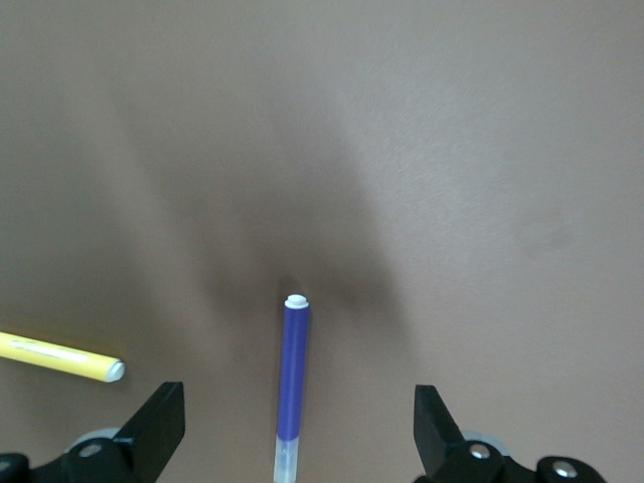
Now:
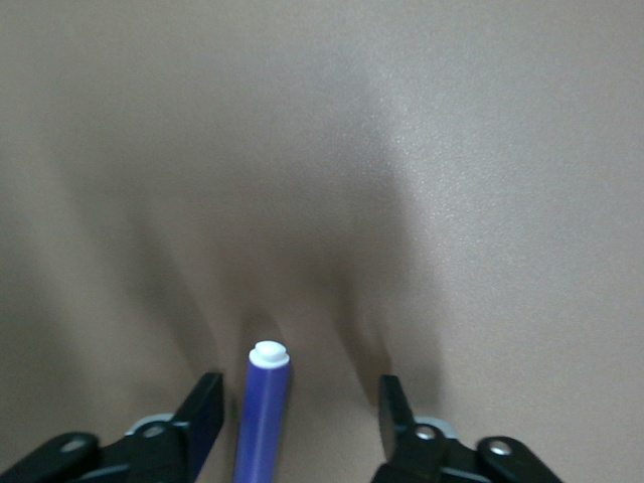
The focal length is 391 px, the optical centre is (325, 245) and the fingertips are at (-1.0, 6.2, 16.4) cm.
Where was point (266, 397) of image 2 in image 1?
[296, 327]
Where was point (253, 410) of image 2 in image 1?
[288, 339]
